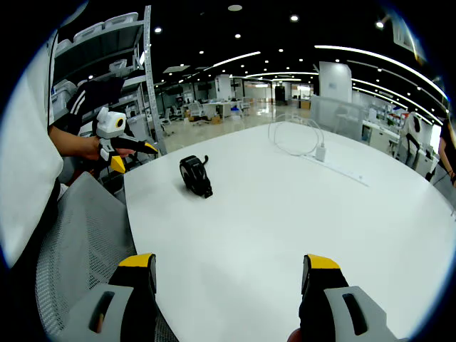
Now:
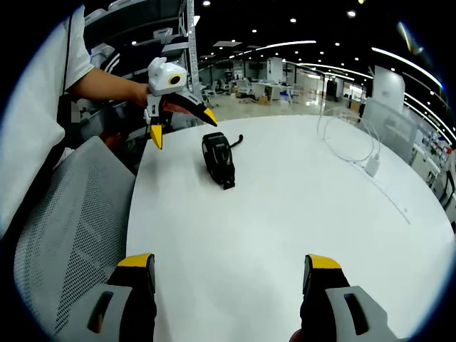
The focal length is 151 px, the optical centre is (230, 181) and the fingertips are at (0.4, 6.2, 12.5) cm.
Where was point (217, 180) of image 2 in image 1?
[198, 193]
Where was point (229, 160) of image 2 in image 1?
[204, 175]
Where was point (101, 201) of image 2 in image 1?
[103, 229]
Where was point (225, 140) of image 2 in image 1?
[199, 160]
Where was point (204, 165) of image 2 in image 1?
[184, 184]
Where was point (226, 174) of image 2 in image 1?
[205, 186]
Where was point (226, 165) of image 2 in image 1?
[203, 179]
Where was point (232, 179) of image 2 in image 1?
[209, 189]
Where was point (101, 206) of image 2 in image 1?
[104, 234]
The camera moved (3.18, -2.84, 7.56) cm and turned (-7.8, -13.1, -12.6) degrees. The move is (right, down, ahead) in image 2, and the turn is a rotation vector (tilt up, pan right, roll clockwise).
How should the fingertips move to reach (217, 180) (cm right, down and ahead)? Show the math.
Same point in image 1: (198, 193)
Lens distortion: small
Corrected for the turn = (198, 193) rotated by (7.8, 13.1, 12.6) degrees = (233, 169)
Disparity in x = 233 − 217 = 16 px
Pixels from centre = 233 − 230 = 3 px
Depth = (focal length × move right − pixels from centre × move ahead) ÷ disparity = (151 × 3.18 − 3 × 7.56) ÷ 16 = (480.18 − 22.68) ÷ 16 = 457.5 ÷ 16 = 28.6 cm
Right of the camera = (x − centre x) × depth ÷ focal length = (217 − 230) × 28.6 ÷ 151 = -2.5 cm
Down from the camera = (y − centre y) × depth ÷ focal length = (180 − 181) × 28.6 ÷ 151 = -0.2 cm
From the fingertips = (right, down, depth) − fingertips = (-2.5, -0.2, 28.6) − (0.4, 6.2, 12.5) = (-2.9, -6.4, 16.1) cm
Between the fingers? no
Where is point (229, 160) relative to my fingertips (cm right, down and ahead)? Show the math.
Same point in image 1: (204, 175)
Lens distortion: small
Corrected for the turn = (204, 175) rotated by (7.8, 13.1, 12.6) degrees = (243, 153)
Disparity in x = 243 − 229 = 14 px
Pixels from centre = 243 − 230 = 13 px
Depth = (focal length × move right − pixels from centre × move ahead) ÷ disparity = (151 × 3.18 − 13 × 7.56) ÷ 14 = (480.18 − 98.28) ÷ 14 = 381.9 ÷ 14 = 27.3 cm
Right of the camera = (x − centre x) × depth ÷ focal length = (229 − 230) × 27.3 ÷ 151 = -0.2 cm
Down from the camera = (y − centre y) × depth ÷ focal length = (160 − 181) × 27.3 ÷ 151 = -3.8 cm
From the fingertips = (right, down, depth) − fingertips = (-0.2, -3.8, 27.3) − (0.4, 6.2, 12.5) = (-0.6, -10.0, 14.8) cm
Between the fingers? no
